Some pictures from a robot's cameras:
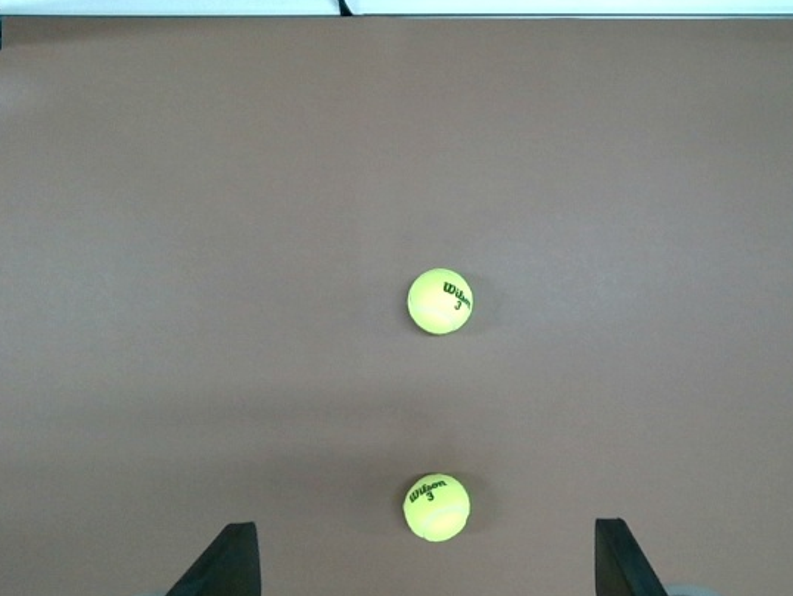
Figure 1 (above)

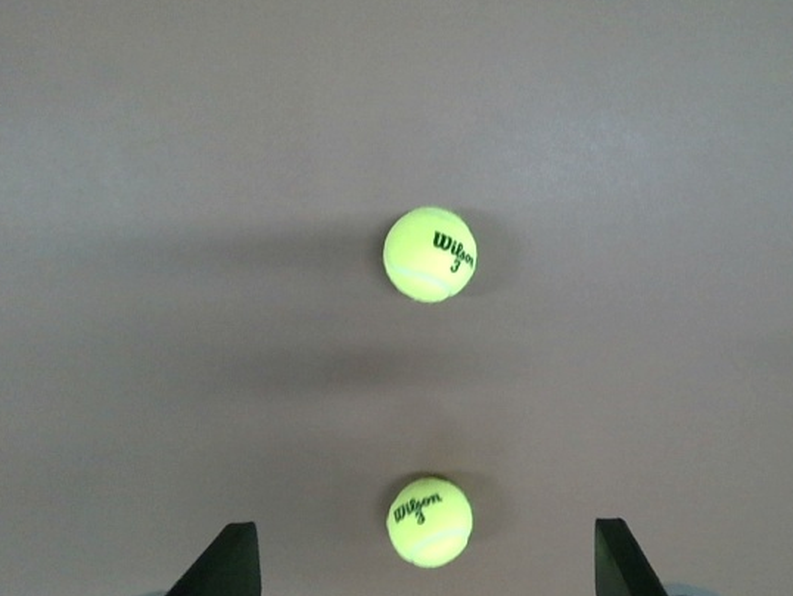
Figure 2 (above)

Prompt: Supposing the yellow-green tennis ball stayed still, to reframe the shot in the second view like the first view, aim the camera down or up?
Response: Up

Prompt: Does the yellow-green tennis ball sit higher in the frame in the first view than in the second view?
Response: No

